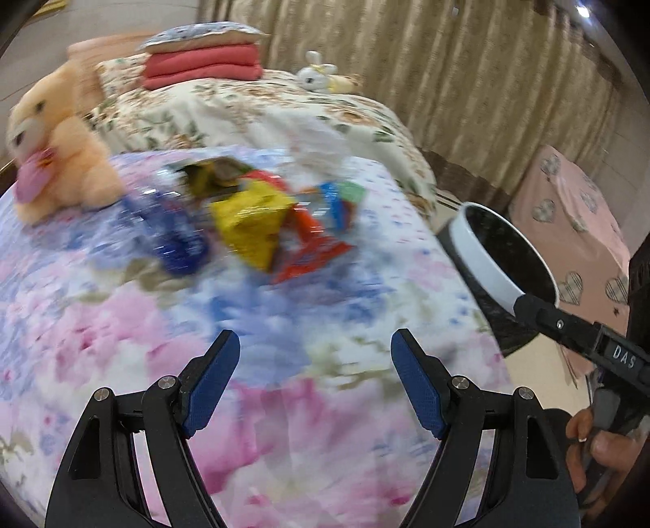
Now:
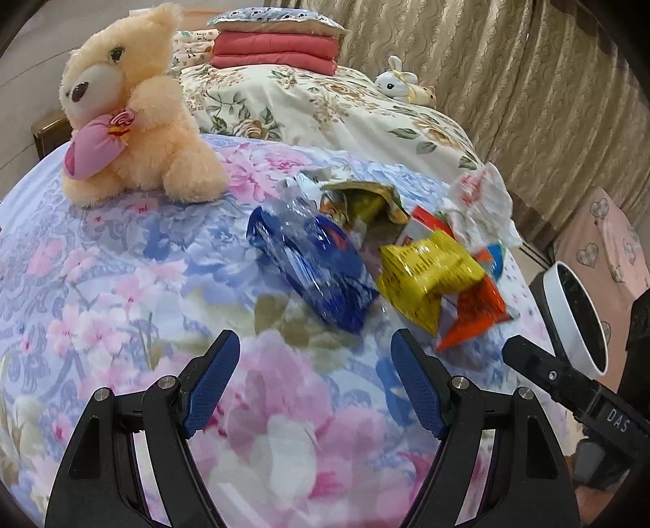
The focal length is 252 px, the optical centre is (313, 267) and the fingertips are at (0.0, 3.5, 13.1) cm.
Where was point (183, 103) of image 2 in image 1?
[92, 134]
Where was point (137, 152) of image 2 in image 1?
[63, 177]
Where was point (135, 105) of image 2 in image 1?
[54, 143]
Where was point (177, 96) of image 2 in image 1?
[84, 130]
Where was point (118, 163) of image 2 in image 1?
[51, 188]
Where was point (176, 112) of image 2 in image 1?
[84, 143]
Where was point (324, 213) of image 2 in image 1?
[172, 191]
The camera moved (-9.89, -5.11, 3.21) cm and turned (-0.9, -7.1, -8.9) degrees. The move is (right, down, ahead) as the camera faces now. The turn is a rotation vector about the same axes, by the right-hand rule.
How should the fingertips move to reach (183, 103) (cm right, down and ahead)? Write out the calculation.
Same point in image 1: (92, 134)
Lens distortion: too large to triangulate
Depth by eye ≈ 18.1 cm
Right of the camera ≈ -12.6 cm
Down from the camera ≈ -15.8 cm
Offset = (right, down, depth) - fingertips = (-12.6, -15.8, 18.1) - (0.0, 3.5, 13.1) = (-12.6, -19.3, 5.0) cm
Between the fingers? no
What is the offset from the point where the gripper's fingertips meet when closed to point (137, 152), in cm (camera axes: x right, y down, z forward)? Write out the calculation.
Same point in image 1: (63, 177)
Lens distortion: too large to triangulate
Depth by eye ≈ 16.6 cm
Right of the camera ≈ -15.6 cm
Down from the camera ≈ -10.2 cm
Offset = (right, down, depth) - fingertips = (-15.6, -10.2, 16.6) - (0.0, 3.5, 13.1) = (-15.6, -13.7, 3.5) cm
Between the fingers? no
